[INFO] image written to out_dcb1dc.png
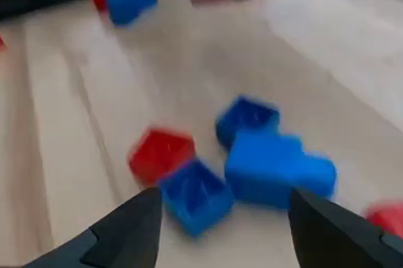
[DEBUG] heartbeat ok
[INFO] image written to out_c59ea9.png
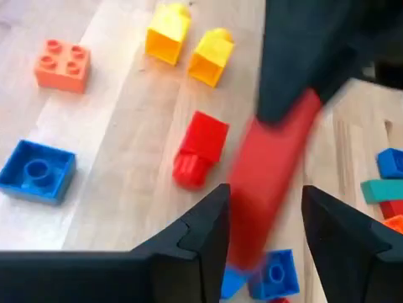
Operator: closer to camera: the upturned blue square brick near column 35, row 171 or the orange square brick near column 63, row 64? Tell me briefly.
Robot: The upturned blue square brick, by the look of it.
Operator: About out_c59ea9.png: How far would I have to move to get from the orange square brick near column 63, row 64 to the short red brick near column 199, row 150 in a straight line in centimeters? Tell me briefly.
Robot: Approximately 12.1 centimeters.
